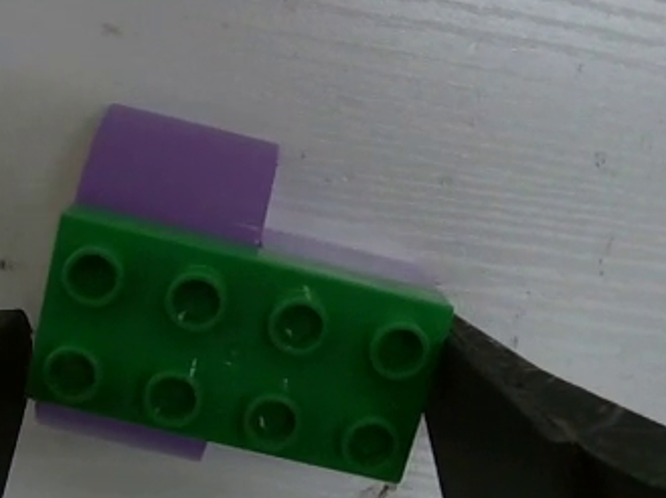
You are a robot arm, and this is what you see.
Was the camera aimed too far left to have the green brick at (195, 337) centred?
No
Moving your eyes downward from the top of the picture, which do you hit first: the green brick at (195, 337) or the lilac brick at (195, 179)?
The lilac brick
